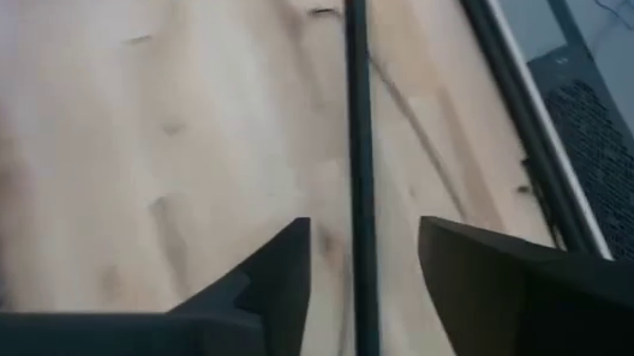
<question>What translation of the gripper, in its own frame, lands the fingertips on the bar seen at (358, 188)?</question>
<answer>Right 1.9 cm, then down 9.4 cm, then forward 24.1 cm</answer>
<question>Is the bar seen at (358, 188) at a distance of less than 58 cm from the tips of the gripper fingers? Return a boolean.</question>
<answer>True</answer>
